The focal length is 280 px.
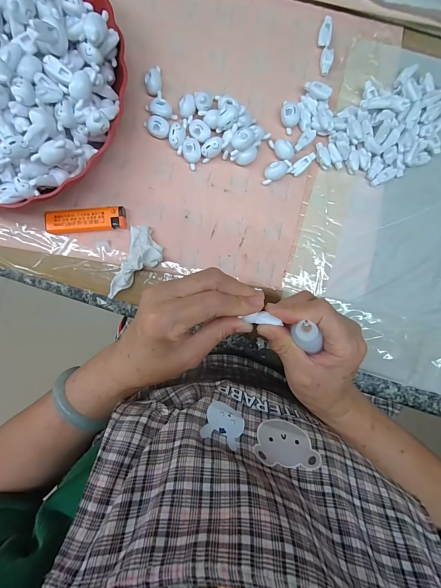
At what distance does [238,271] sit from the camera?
30.6 cm

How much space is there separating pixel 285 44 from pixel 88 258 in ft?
1.033

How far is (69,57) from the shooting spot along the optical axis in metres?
0.245

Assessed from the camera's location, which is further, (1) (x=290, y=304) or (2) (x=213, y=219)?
(2) (x=213, y=219)

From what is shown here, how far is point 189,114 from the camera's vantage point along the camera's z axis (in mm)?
290

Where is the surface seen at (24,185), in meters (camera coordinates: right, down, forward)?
(-0.181, -0.101, 0.255)

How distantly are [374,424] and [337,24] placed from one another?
42.0cm

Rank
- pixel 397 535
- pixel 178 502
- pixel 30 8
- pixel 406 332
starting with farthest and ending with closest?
pixel 406 332
pixel 30 8
pixel 397 535
pixel 178 502

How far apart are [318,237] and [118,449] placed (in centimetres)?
27.0

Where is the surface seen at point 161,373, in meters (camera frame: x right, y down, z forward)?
(-0.047, 0.063, 0.222)

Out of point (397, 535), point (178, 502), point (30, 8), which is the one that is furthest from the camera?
point (30, 8)

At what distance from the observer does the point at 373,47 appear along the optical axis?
0.302 meters

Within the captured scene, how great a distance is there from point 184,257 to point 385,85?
0.943ft

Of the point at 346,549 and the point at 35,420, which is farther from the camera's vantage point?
the point at 35,420

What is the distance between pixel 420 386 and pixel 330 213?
22.3 cm

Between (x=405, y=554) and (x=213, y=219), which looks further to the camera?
(x=213, y=219)

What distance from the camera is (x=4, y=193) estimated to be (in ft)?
0.852

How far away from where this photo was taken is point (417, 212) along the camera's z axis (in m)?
0.306

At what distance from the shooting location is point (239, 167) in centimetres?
30.2

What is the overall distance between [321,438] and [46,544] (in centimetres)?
19.6

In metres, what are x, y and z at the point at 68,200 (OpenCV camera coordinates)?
(-0.163, -0.100, 0.296)

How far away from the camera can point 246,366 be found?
0.377 m

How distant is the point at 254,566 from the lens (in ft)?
0.450
